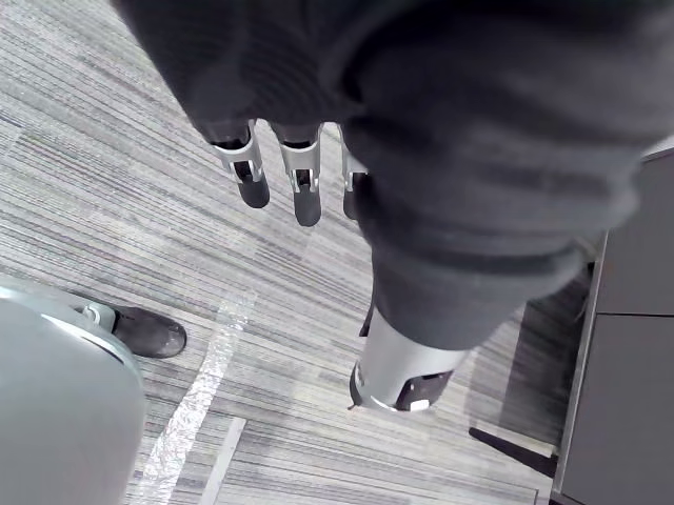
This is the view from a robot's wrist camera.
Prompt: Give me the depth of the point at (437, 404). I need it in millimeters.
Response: approximately 764 millimeters

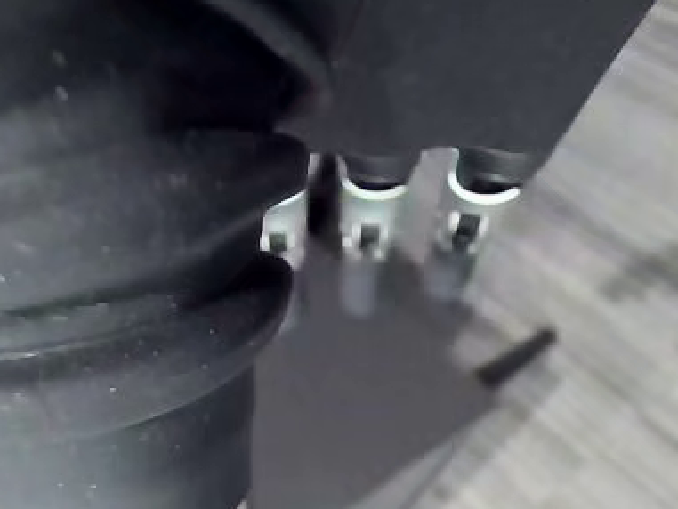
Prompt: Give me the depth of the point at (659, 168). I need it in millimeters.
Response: approximately 606 millimeters

